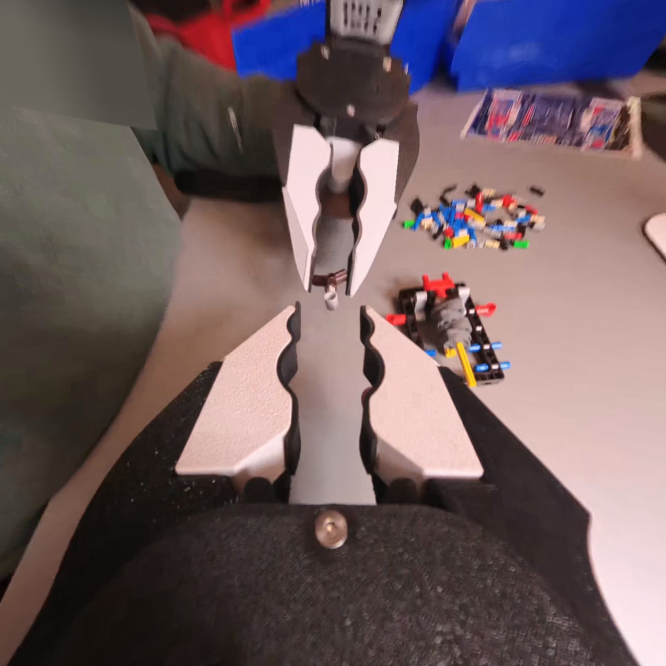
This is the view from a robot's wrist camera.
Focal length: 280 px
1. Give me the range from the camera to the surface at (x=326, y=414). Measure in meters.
Estimated at 0.197 meters.
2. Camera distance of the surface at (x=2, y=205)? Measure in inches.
I'd estimate 6.3 inches.
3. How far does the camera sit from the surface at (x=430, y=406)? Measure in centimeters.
7.9 centimeters or so.
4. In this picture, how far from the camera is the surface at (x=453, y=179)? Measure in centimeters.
The surface at (x=453, y=179) sits about 33.5 centimeters away.
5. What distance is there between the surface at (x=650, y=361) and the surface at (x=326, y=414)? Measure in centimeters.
Looks like 23.0 centimeters.
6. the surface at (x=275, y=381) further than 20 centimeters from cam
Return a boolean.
False
